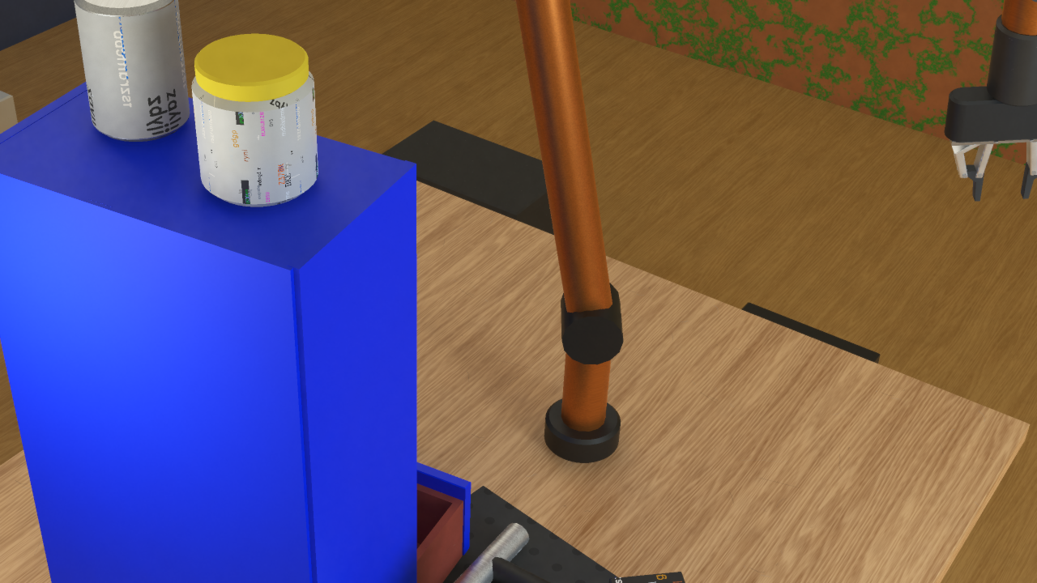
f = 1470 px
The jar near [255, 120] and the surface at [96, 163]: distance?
0.16 m
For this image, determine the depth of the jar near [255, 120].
1.00 m
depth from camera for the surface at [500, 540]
1.51 m
